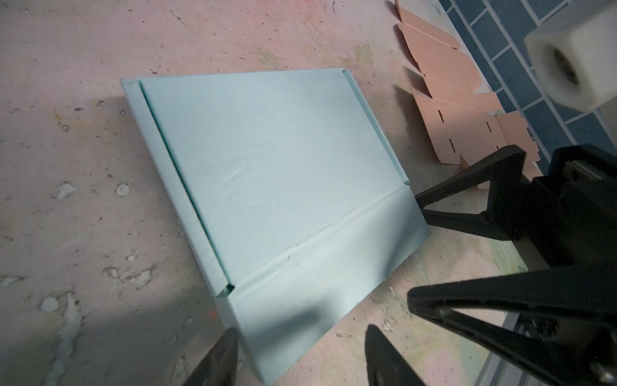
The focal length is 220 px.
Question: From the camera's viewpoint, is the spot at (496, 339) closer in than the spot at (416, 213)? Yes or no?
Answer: Yes

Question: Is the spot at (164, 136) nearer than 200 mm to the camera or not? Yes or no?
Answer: Yes

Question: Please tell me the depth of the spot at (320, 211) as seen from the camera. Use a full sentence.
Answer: The image puts the spot at (320, 211) at a depth of 126 mm.

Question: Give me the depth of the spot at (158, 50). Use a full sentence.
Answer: The estimated depth of the spot at (158, 50) from the camera is 157 mm.

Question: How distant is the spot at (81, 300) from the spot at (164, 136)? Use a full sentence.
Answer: The straight-line distance between the spot at (164, 136) and the spot at (81, 300) is 83 mm.

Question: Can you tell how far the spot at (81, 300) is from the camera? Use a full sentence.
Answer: The camera is separated from the spot at (81, 300) by 103 mm.

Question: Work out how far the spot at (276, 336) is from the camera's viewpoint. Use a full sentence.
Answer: Along the camera's viewing axis, the spot at (276, 336) is 97 mm out.

